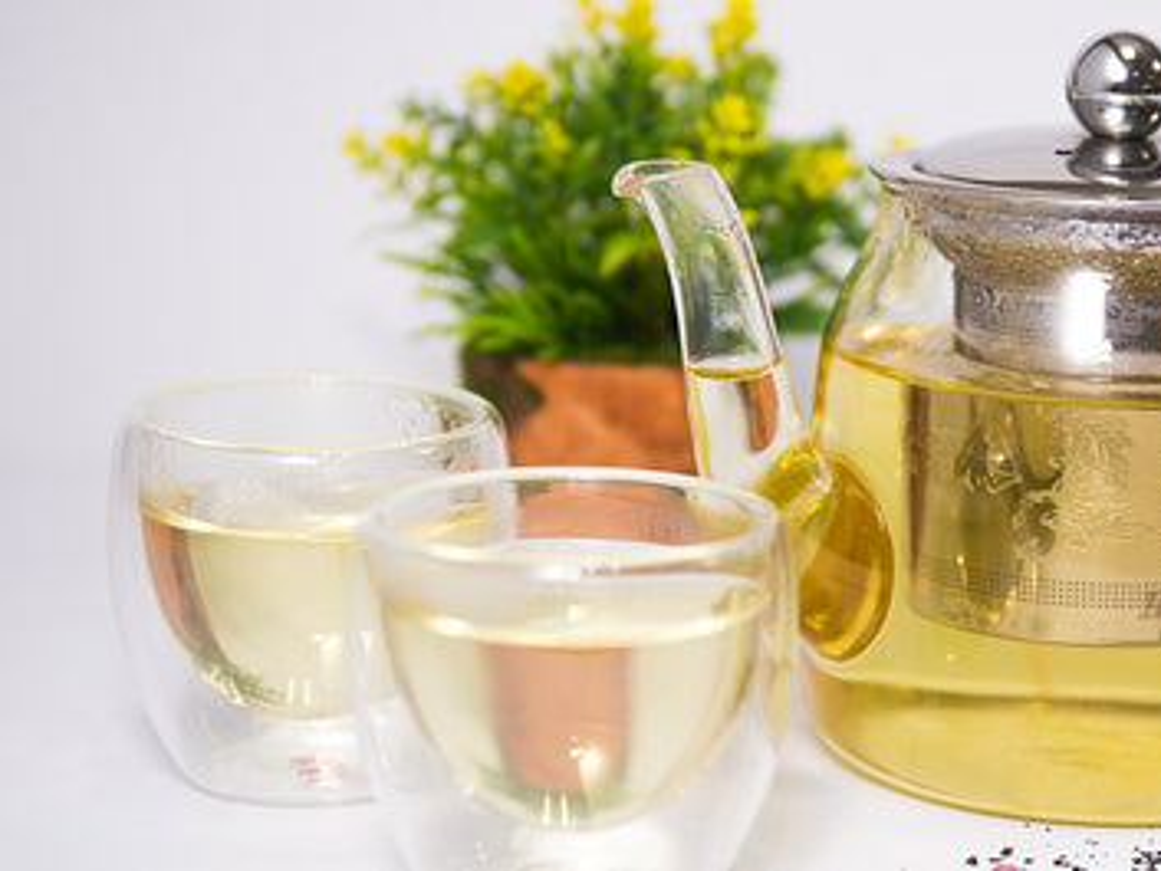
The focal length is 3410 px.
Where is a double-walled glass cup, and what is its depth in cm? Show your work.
Position in the image: (573, 668)
Edge pixels: (356, 682), (790, 655)
Apparent size = sqrt((790 - 356)^2 + (682 - 655)^2) = 435 px
True size ≈ 7.6 cm
Depth = focal length * true size / apparent size = 3410 * 7.6 / 435 = 59.6 cm
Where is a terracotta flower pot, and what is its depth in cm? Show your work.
Position in the image: (587, 412)
Edge pixels: (465, 382), (685, 432)
Apparent size = sqrt((685 - 465)^2 + (432 - 382)^2) = 226 px
True size ≈ 5.3 cm
Depth = focal length * true size / apparent size = 3410 * 5.3 / 226 = 80.0 cm
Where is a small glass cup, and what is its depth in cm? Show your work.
Position in the image: (264, 563)
Edge pixels: (202, 787), (320, 376)
Apparent size = sqrt((320 - 202)^2 + (787 - 376)^2) = 428 px
True size ≈ 8.2 cm
Depth = focal length * true size / apparent size = 3410 * 8.2 / 428 = 65.3 cm
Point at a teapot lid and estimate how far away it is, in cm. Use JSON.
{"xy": [1116, 152], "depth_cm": 65.6}
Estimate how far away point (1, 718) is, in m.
0.705
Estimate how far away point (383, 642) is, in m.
0.601
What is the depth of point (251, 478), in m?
0.640
